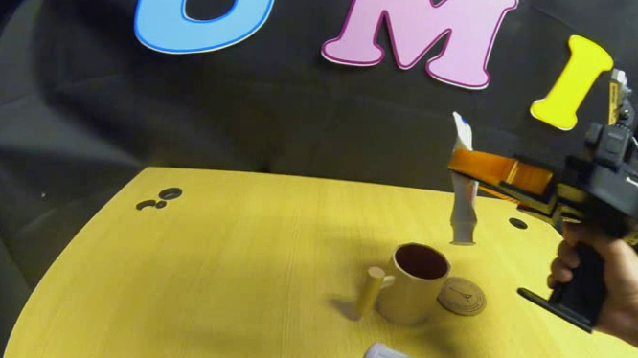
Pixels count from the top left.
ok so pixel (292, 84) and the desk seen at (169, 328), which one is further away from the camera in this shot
pixel (292, 84)

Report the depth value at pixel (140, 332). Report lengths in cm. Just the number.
29.7

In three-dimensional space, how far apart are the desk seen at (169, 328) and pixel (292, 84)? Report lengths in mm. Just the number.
513

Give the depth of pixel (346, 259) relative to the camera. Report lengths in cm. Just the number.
48.0

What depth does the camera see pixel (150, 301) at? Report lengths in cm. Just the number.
35.0

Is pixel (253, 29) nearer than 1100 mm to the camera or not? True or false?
True

